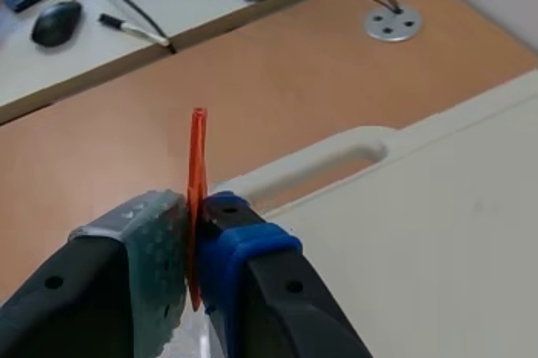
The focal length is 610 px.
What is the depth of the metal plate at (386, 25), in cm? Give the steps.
Actual size ≈ 7.2 cm
Edge pixels: (365, 26), (421, 23)
Size in the image = √((421 - 365)² + (26 - 23)²) = 56 px
Distance from the camera = focal length · actual size / size in the image = 610 · 7.2 / 56 = 78.4 cm
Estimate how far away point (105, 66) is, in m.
0.81
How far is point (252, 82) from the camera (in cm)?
75.7
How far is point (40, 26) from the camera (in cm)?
86.1
